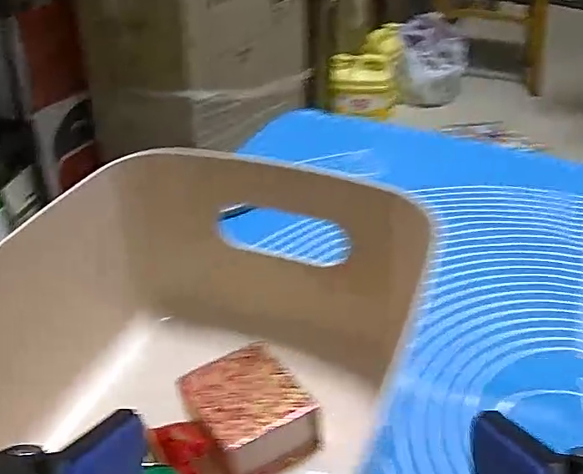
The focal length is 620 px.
### Which one's further back, pixel (110, 8) or pixel (418, 148)?
pixel (110, 8)

### What's the camera's distance to pixel (275, 111)?
roughly 1.238m

### depth of pixel (419, 47)
roughly 1.774m

### How far does pixel (329, 296) lie from the point of view of this shot?
roughly 0.369m

